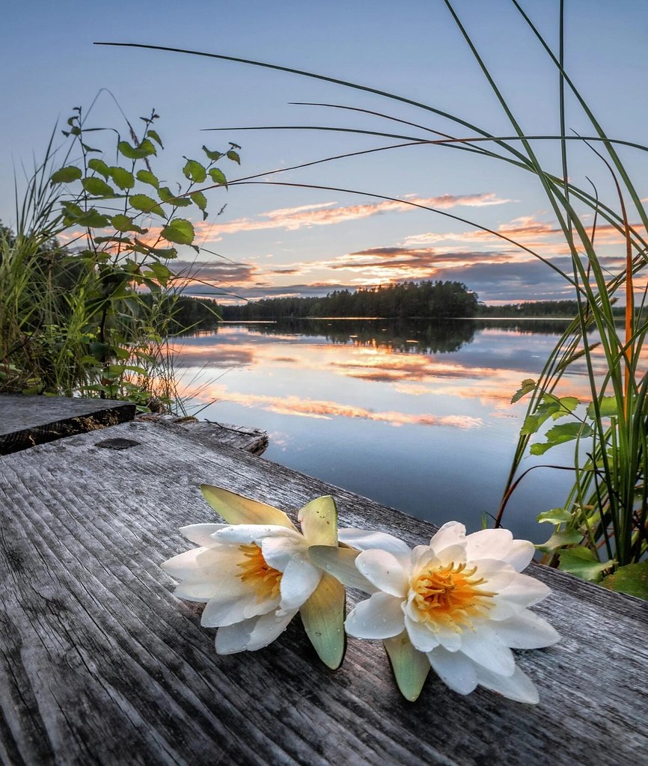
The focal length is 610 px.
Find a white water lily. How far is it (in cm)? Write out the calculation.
Pixel: (447, 607)
Endpoints: (313, 549), (545, 645)
Size in pixels = sqrt((545 - 313)**2 + (645 - 549)**2) = 251 px
Actual size ~ 12.0 cm
Distance = focal length * actual size / size in pixels = 610 * 12.0 / 251 = 29.2 cm
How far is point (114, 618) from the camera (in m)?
0.347
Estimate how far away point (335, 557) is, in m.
0.300
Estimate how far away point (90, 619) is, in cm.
34.9
